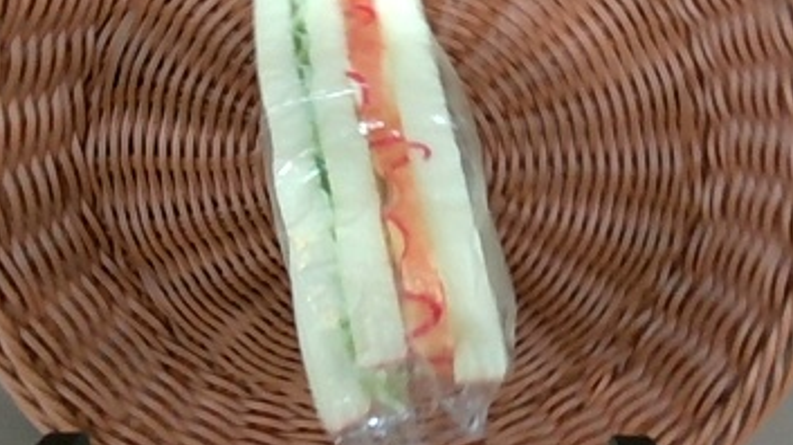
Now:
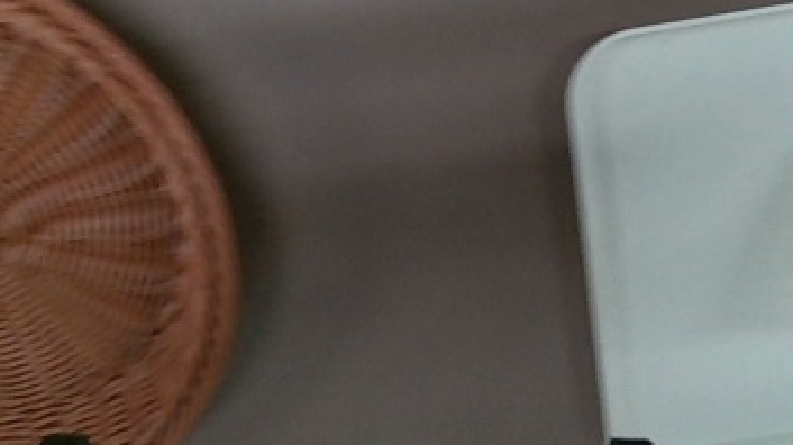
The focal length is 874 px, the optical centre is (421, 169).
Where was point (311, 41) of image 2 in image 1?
out of view
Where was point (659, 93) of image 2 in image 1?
out of view
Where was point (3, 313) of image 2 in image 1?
hidden
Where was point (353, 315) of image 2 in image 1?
out of view
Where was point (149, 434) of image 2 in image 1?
out of view
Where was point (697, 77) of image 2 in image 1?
out of view
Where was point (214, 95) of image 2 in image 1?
out of view
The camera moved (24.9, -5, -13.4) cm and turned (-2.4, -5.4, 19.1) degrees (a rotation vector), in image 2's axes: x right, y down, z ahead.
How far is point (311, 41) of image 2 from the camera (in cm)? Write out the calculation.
Same point in image 1: out of view, so can't triangulate
Estimated depth ≈ 42.5 cm
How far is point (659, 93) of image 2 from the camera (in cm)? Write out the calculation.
Same point in image 1: out of view, so can't triangulate
Estimated depth ≈ 43.1 cm
